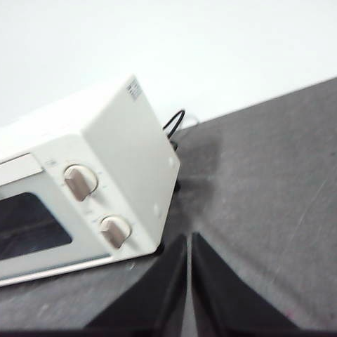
Q: Let me know the depth of the surface at (114, 72). I need it in cm. Answer in JSON.
A: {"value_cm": 72.7}
Q: distance from camera to the surface at (42, 11), in cm? Answer in JSON.
A: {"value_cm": 67.9}
Q: How much farther away does the surface at (186, 64) sit than the surface at (80, 275), in cm? Answer in JSON.
A: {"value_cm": 22.5}
Q: Quick one: depth of the surface at (148, 45), in cm? Answer in JSON.
A: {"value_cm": 67.8}
Q: what is distance of the surface at (112, 212) to the camera
I need it in cm. Answer in JSON.
A: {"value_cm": 36.4}
